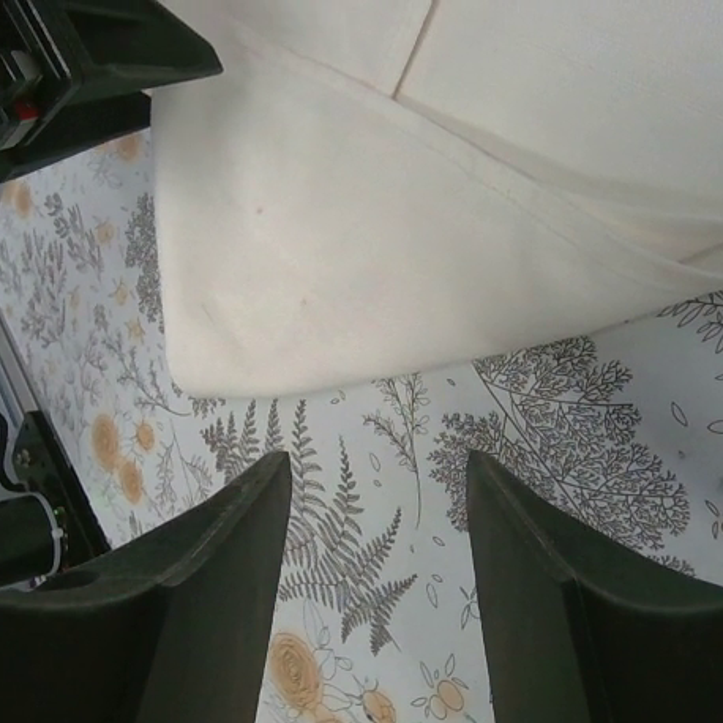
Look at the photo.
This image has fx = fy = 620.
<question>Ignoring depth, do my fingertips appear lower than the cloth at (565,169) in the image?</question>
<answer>yes</answer>
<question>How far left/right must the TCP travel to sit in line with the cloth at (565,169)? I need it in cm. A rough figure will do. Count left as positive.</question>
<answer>-6</answer>
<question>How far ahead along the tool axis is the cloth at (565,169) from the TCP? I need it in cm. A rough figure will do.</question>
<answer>10</answer>
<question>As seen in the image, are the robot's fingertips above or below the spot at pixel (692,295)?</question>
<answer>below</answer>
